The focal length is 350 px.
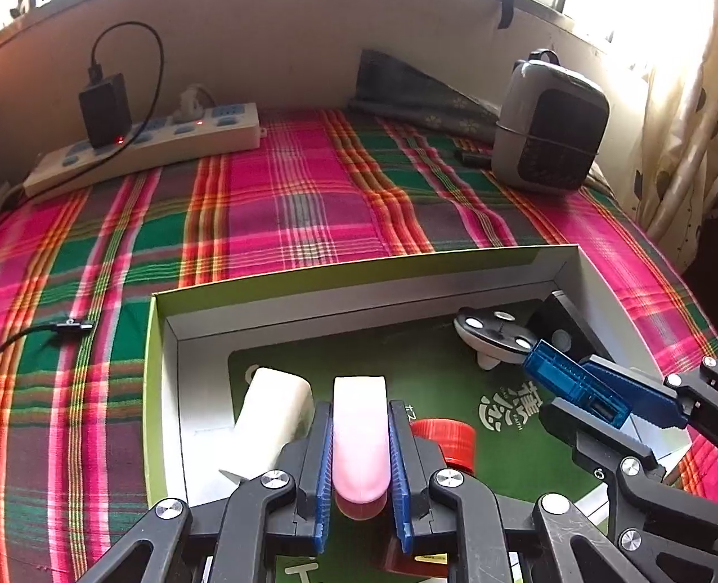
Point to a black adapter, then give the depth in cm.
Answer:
(101, 108), 22.2 cm

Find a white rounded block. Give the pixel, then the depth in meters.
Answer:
(273, 409), 0.106 meters

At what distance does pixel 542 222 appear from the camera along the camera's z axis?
275mm

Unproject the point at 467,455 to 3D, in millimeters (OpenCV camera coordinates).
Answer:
(39, 57, 108)

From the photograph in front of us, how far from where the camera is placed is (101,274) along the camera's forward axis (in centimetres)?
17.8

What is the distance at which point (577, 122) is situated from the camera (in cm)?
24.8

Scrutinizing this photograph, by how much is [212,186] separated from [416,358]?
203 millimetres

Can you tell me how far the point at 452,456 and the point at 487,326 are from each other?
0.231ft

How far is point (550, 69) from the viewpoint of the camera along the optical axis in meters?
0.223

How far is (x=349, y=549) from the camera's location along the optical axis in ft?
0.338

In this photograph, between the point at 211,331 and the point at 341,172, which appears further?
the point at 341,172

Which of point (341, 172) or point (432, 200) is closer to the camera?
point (432, 200)

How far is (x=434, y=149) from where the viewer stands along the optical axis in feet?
1.116

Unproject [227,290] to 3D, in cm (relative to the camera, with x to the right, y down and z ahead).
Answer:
(-5.6, -0.1, 14.1)

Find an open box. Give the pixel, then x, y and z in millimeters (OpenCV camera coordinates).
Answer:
(357, 272), at (-1, -9, 157)

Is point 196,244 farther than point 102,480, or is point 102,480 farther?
point 196,244

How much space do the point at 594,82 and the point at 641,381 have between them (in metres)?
0.574

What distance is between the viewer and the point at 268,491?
69 mm

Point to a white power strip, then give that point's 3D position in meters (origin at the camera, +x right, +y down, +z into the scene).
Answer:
(142, 143), at (-0.197, -0.141, 0.254)

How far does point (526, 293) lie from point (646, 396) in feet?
0.360

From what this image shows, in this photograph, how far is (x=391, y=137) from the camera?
35.1 centimetres
